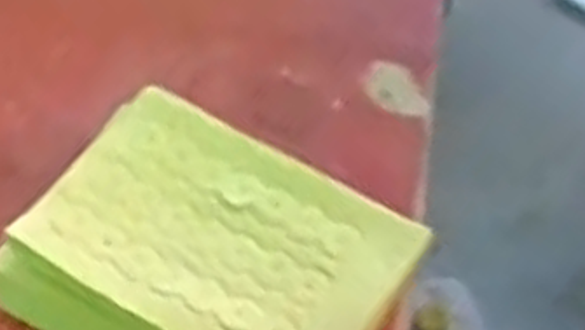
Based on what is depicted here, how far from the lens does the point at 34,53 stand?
663 mm

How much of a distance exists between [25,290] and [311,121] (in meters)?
0.205

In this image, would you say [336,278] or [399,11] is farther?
[399,11]

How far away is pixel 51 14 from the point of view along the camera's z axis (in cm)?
67.2

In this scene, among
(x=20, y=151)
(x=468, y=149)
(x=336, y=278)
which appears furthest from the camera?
(x=468, y=149)

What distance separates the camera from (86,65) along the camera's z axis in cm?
66.4

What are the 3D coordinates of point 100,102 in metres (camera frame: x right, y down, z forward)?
(-0.106, -0.035, 0.648)

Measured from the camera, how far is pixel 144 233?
550 mm

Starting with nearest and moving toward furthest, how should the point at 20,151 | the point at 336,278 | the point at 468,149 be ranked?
the point at 336,278 → the point at 20,151 → the point at 468,149

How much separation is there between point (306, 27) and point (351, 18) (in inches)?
1.06

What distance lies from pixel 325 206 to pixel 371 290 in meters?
0.053

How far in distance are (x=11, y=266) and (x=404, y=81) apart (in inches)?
10.08

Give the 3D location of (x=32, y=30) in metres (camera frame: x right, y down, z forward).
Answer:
(-0.149, -0.077, 0.669)

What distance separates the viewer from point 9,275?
1.767 ft

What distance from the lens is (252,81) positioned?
2.214 ft

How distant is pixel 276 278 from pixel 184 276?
42 mm

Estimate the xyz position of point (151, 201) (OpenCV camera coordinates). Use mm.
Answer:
(-67, 17, 560)

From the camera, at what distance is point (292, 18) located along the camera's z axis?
675 mm

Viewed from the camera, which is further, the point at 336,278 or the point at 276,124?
the point at 276,124

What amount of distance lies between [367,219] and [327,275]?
3.8 cm

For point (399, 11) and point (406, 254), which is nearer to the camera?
point (406, 254)

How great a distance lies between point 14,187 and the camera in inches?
24.10

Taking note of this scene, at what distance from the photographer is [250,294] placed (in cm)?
53.1
